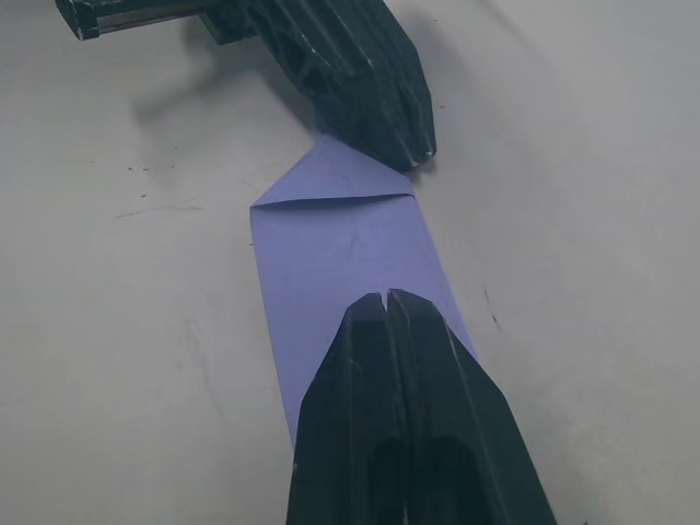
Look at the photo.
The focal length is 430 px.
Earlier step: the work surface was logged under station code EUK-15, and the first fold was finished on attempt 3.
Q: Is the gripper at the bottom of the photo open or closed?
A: The gripper looks closed, with its two fingers together.
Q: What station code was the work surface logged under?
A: The work surface was logged under station code EUK-15.
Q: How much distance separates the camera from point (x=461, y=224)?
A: approximately 12.2cm
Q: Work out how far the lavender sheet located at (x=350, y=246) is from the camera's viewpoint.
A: approximately 11.5cm
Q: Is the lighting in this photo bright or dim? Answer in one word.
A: Dim
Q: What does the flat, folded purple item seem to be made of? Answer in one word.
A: Paper
